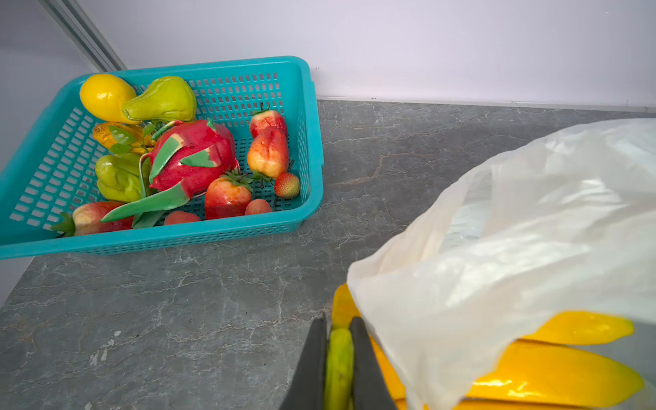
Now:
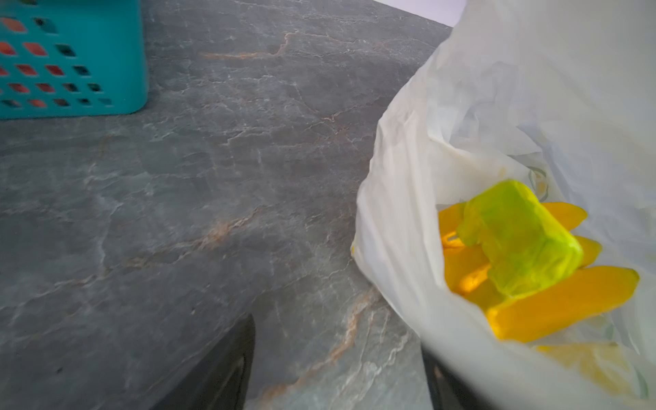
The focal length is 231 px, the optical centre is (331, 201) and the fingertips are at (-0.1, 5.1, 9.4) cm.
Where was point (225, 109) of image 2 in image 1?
[339, 223]
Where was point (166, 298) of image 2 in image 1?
[304, 340]
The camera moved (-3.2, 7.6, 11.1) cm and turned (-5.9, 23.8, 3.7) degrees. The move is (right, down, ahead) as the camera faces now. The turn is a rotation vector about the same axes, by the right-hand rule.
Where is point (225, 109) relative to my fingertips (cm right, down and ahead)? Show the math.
Same point in image 1: (339, 223)
Lens distortion: small, but non-square pixels can throw off triangulation
Depth by eye ≈ 20.4 cm
Right of the camera ≈ -9.4 cm
Down from the camera ≈ -7.6 cm
From the fingertips = (right, down, depth) - fingertips = (-9.4, -7.6, 20.4) - (-0.1, 5.1, 9.4) = (-9.3, -12.7, 11.0) cm
Between the fingers? no
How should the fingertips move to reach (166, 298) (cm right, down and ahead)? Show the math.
Same point in image 1: (304, 340)
Lens distortion: small
Without the rotation = (304, 340) rotated by (5.9, -23.8, -3.7) degrees = (210, 330)
Disparity in x = 210 - 166 = 44 px
Pixels from centre = 210 - 331 = -121 px
Depth = (focal length * move right - pixels from centre * move ahead) / disparity = (231 * (-3.2) - (-121) * 11.1) / 44 = (-739.2 - (-1343.1)) / 44 = 603.9 / 44 = 13.7 cm
Right of the camera ≈ -9.9 cm
Down from the camera ≈ 5.4 cm
From the fingertips = (right, down, depth) - fingertips = (-9.9, 5.4, 13.7) - (-0.1, 5.1, 9.4) = (-9.8, 0.3, 4.3) cm
Between the fingers? no
